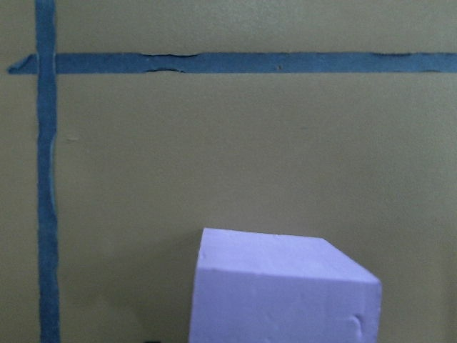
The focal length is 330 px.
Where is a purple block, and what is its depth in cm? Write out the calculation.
Position in the image: (267, 289)
Edge pixels: (194, 285), (380, 301)
Apparent span = sqrt((380 - 194)**2 + (301 - 285)**2) = 187 px
Actual span ~ 5.9 cm
Depth = focal length * actual span / apparent span = 330 * 5.9 / 187 = 10.4 cm
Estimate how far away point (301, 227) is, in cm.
16.7
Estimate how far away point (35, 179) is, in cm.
16.2
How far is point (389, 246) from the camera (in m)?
0.168
